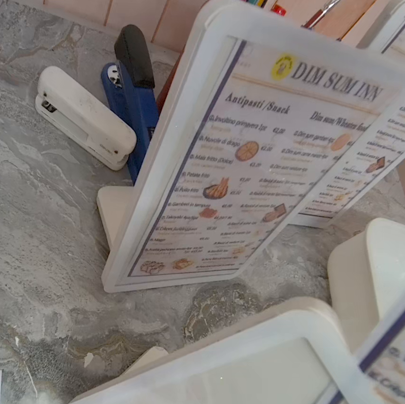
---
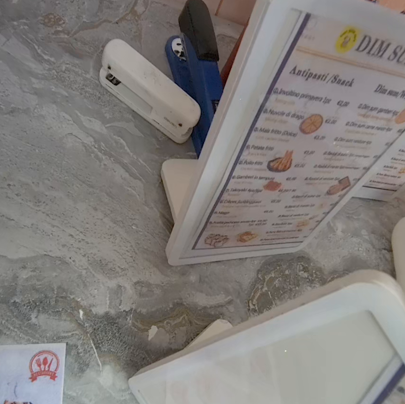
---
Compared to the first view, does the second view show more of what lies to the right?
no

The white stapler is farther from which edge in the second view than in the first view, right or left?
left

